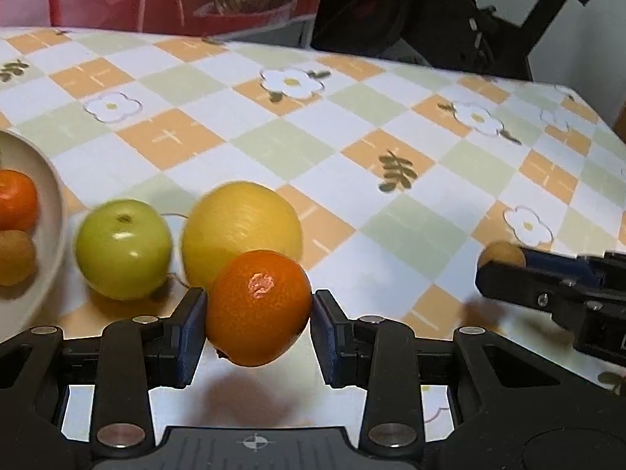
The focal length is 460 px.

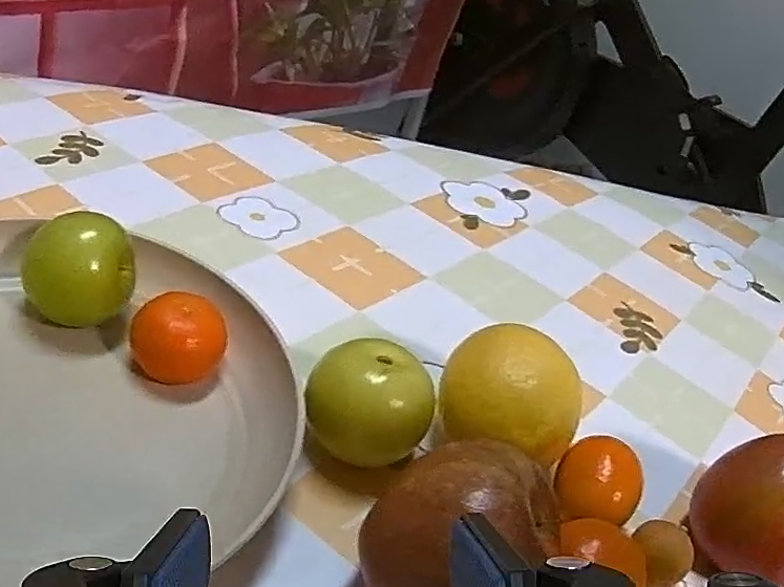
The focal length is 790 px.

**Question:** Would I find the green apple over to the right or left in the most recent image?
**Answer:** left

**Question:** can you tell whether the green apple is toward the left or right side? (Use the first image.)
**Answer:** left

